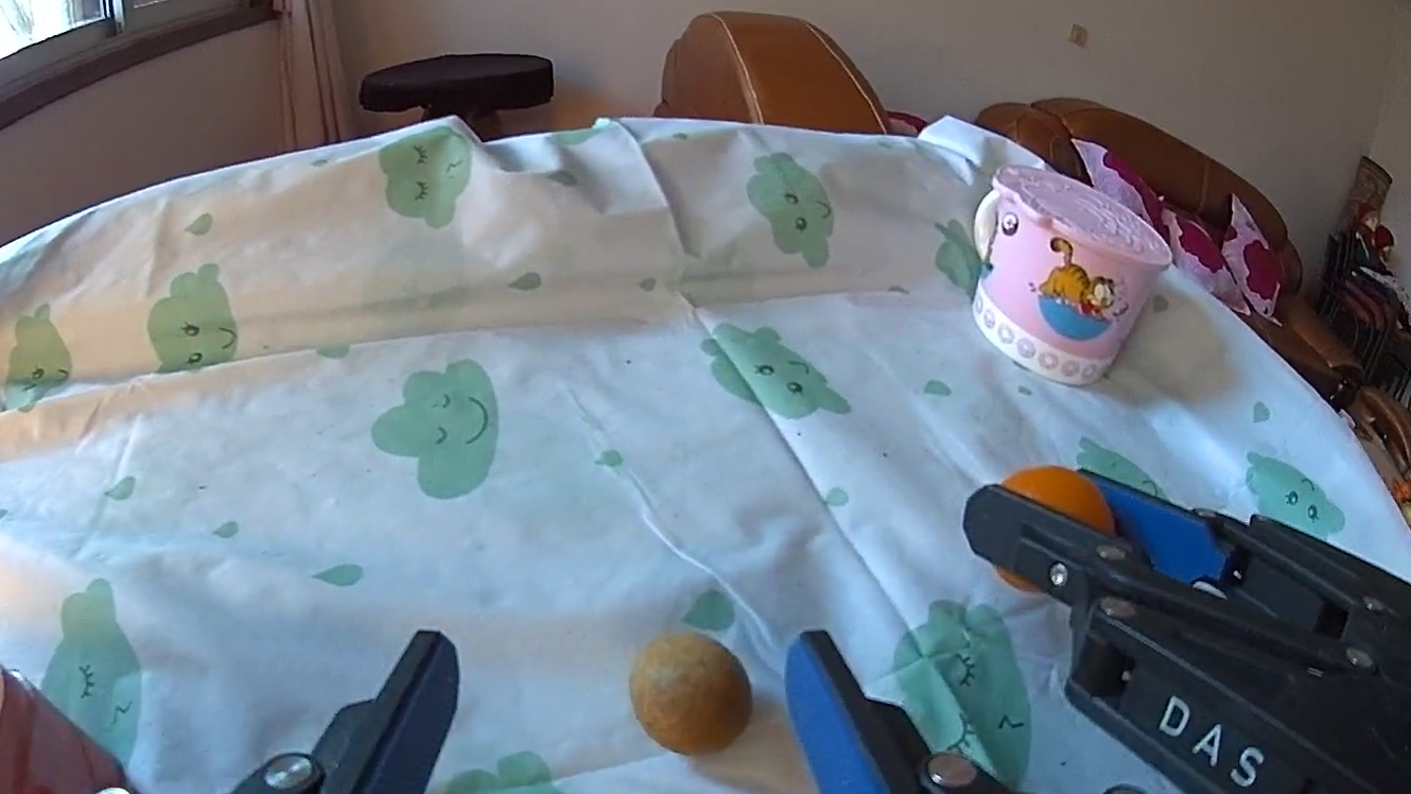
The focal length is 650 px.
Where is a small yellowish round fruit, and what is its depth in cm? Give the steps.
Pixel: (691, 691)
Endpoints: (643, 728), (737, 659)
Apparent size = sqrt((737 - 643)^2 + (728 - 659)^2) = 117 px
True size: about 2.5 cm
Depth = focal length * true size / apparent size = 650 * 2.5 / 117 = 13.9 cm
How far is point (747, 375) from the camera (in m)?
0.243
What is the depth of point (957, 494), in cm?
20.3
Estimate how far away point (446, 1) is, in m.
1.760
